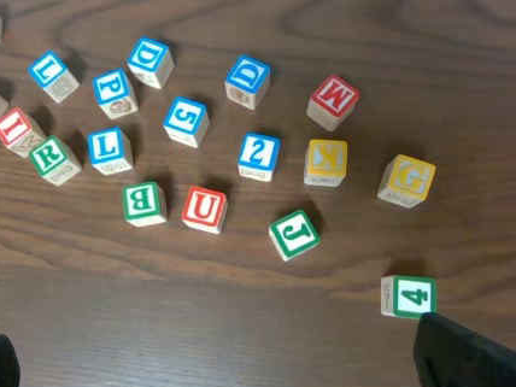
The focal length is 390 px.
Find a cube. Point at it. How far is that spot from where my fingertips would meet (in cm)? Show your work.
Where the fingertips would meet: at (202, 358), depth ≈ 9.5 cm
Cube: at (406, 180), depth ≈ 30.7 cm
Ahead = object depth - fingertip depth = 30.7 - 9.5 = 21.2 cm
Right of the fingertips ≈ 16.0 cm
Down from the fingertips ≈ -6.2 cm
Straight-line distance = √(ahead² + right² + down²) = √(21.2² + 16.0² + (-6.2)²) = 27.3 cm
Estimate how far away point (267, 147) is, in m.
0.33
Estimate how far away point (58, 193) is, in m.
0.38
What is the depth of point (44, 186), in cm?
38.0
